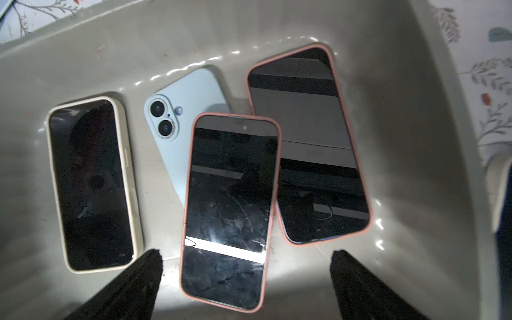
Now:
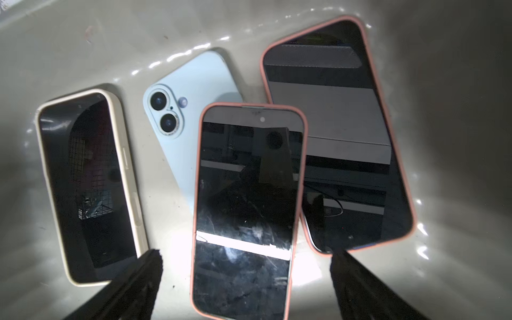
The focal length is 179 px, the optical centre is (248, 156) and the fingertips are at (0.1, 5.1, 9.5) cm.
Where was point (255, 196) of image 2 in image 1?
[238, 192]
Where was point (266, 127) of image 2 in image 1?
[248, 134]
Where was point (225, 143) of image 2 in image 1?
[222, 150]
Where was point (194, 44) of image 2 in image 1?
[190, 62]
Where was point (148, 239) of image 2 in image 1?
[143, 230]
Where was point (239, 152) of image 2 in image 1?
[235, 159]
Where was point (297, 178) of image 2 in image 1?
[273, 177]
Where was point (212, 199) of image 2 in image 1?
[201, 194]
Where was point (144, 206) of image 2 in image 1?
[140, 201]
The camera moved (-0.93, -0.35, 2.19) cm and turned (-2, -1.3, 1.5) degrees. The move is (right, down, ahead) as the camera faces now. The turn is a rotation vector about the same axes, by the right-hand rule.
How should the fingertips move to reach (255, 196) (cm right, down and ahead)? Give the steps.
Same point in image 1: (238, 192)
Lens distortion: small
With the camera's turn undone = (238, 192) rotated by (2, 1.3, -1.5) degrees = (243, 186)
Shift in x = 243 - 255 = -12 px
Pixels from centre = 243 - 248 = -5 px
Depth = (focal length * move right - pixels from centre * move ahead) / shift = (179 * (-0.93) - (-5) * 2.19) / (-12) = (-166.47 - (-10.95)) / (-12) = -155.52 / (-12) = 13.0 cm
Right of the camera ~ 0.5 cm
Down from the camera ~ 2.6 cm
Offset = (right, down, depth) - fingertips = (0.5, 2.6, 13.0) - (0.1, 5.1, 9.5) = (0.4, -2.5, 3.5) cm
Would the fingertips close on that exact spot? no
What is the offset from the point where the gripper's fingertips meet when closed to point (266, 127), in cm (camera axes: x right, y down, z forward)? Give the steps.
Same point in image 1: (248, 134)
Lens distortion: small
With the camera's turn undone = (248, 134) rotated by (2, 1.3, -1.5) degrees = (251, 128)
Shift in x = 251 - 266 = -15 px
Pixels from centre = 251 - 248 = 3 px
Depth = (focal length * move right - pixels from centre * move ahead) / shift = (179 * (-0.93) - 3 * 2.19) / (-15) = (-166.47 - 6.57) / (-15) = -173.04 / (-15) = 11.5 cm
Right of the camera = (x - centre x) * depth / focal length = (266 - 248) * 11.5 / 179 = 1.2 cm
Down from the camera = (y - centre y) * depth / focal length = (127 - 156) * 11.5 / 179 = -1.9 cm
Offset = (right, down, depth) - fingertips = (1.2, -1.9, 11.5) - (0.1, 5.1, 9.5) = (1.1, -7.0, 2.0) cm
Would the fingertips close on that exact spot? no
